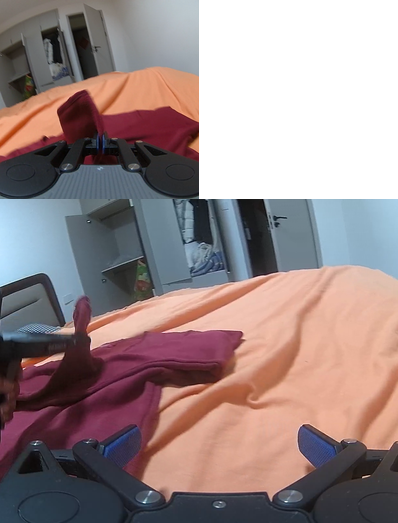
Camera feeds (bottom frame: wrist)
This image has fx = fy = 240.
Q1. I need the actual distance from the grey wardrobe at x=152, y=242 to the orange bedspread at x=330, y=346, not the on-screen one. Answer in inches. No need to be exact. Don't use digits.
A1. one hundred thirteen inches

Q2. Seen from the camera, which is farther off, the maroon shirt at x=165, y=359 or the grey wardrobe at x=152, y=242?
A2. the grey wardrobe

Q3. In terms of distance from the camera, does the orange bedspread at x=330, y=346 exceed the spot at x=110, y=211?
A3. no

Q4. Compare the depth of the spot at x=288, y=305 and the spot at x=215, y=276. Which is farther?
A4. the spot at x=215, y=276

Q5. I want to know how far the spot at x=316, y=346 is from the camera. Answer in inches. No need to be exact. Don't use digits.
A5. twelve inches

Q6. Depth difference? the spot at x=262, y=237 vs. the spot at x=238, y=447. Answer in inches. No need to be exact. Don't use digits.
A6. one hundred fifty-three inches

